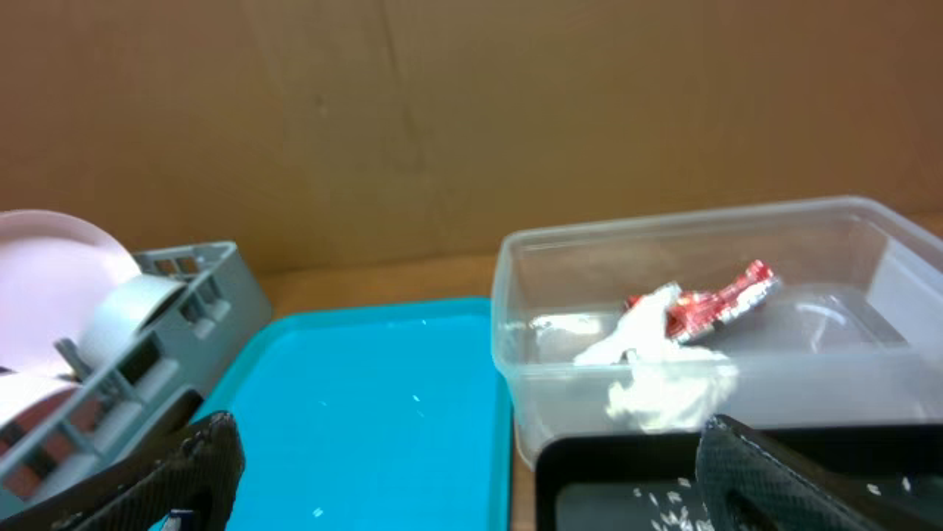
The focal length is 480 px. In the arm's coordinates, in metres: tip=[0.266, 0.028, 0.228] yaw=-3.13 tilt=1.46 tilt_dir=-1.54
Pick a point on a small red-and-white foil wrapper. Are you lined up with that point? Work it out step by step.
Small red-and-white foil wrapper: pixel (702, 310)
Where the gripper would land if lowered straight down: below the image
Gap right in the image ≈ 0.173 m
Gap up in the image ≈ 0.283 m
Image right, in the arm's axes = (cos(yaw), sin(yaw)) = (cos(-3.13), sin(-3.13)) = (-1.000, -0.012)
Image up, in the arm's axes = (-sin(yaw), cos(yaw)) = (0.012, -1.000)
Move = gap right * image right + gap up * image up = 0.173 * (-1.000, -0.012) + 0.283 * (0.012, -1.000) = (-0.170, -0.285) m
Goal = tip + move = (0.266, 0.028) + (-0.170, -0.285) = (0.096, -0.257) m
Length of the move = sqrt((-0.170)^2 + (-0.285)^2) = 0.332 m
Lined up (within 0.02 m)? 0.332 >= 0.02, so no
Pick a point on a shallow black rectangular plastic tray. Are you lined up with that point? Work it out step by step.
Shallow black rectangular plastic tray: pixel (604, 474)
Where the gripper would land if lowered straight down: below the image
Gap right in the image ≈ 0.055 m
Gap up in the image ≈ 0.148 m
Image right, in the arm's axes = (cos(yaw), sin(yaw)) = (cos(-3.13), sin(-3.13)) = (-1.000, -0.012)
Image up, in the arm's axes = (-sin(yaw), cos(yaw)) = (0.012, -1.000)
Move = gap right * image right + gap up * image up = 0.055 * (-1.000, -0.012) + 0.148 * (0.012, -1.000) = (-0.053, -0.149) m
Goal = tip + move = (0.266, 0.028) + (-0.053, -0.149) = (0.213, -0.121) m
Length of the move = sqrt((-0.053)^2 + (-0.149)^2) = 0.158 m
Lined up (within 0.02 m)? 0.158 >= 0.02, so no
